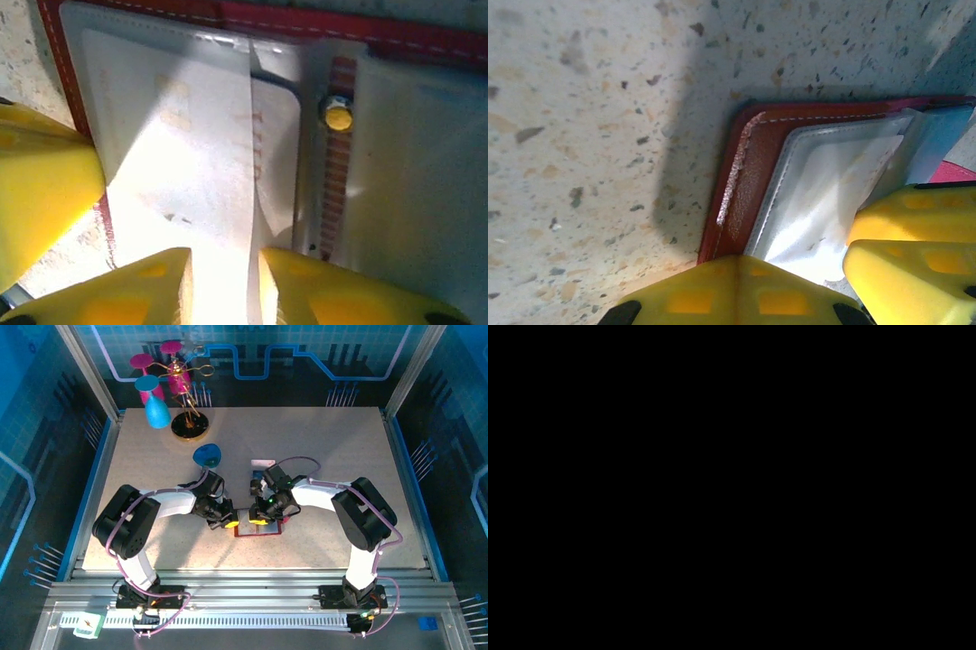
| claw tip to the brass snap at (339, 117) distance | 4.3 centimetres. |
